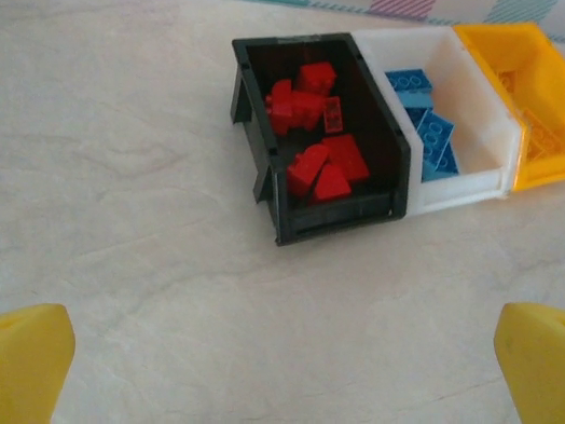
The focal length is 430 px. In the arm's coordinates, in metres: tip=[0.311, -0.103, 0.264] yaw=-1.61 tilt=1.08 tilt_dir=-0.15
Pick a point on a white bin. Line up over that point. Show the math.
White bin: at (465, 189)
Going straight down, the gripper lands at: (209, 418)
Gap right in the picture ≈ 0.214 m
Gap up in the picture ≈ 0.181 m
Picture right, in the arm's axes = (cos(yaw), sin(yaw)) = (cos(-1.61), sin(-1.61)) = (-0.039, -0.999)
Picture up, in the arm's axes = (-sin(yaw), cos(yaw)) = (0.999, -0.039)
Move = gap right × picture right + gap up × picture up = 0.214 × (-0.039, -0.999) + 0.181 × (0.999, -0.039) = (0.172, -0.221) m
Goal = tip + move = (0.311, -0.103) + (0.172, -0.221) = (0.483, -0.324) m
Length of the move = √(0.172² + (-0.221)²) = 0.280 m
Already lined up (within 0.02 m)? 0.280 ≥ 0.02, so no
